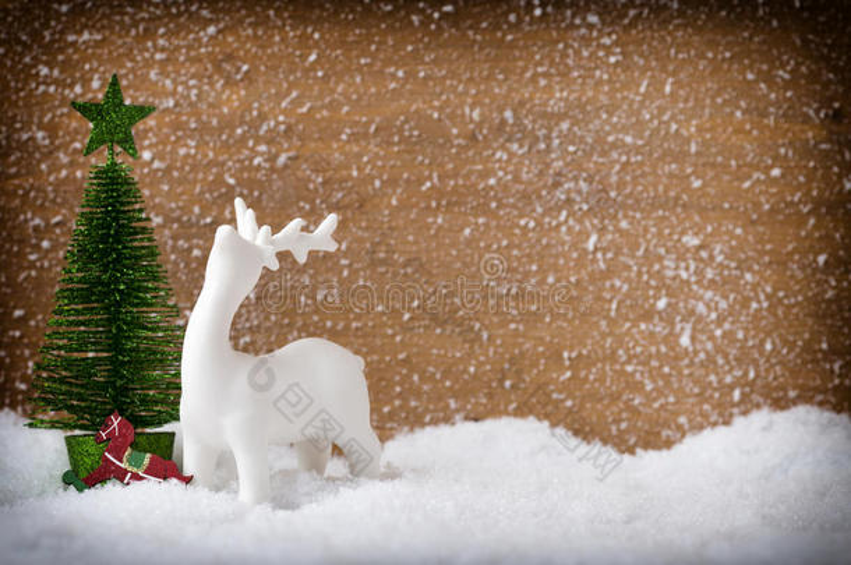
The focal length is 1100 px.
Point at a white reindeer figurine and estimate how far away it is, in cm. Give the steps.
Position in the image: (267, 382)
Endpoints: (236, 201), (267, 497)
Apparent size = √((267 − 236)² + (497 − 201)²) = 298 px
True size ≈ 12.0 cm
Distance from the camera = focal length × true size ÷ apparent size = 1100 × 12.0 ÷ 298 = 44.3 cm
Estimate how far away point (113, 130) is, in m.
0.485
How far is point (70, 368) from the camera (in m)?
0.462
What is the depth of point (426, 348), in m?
0.570
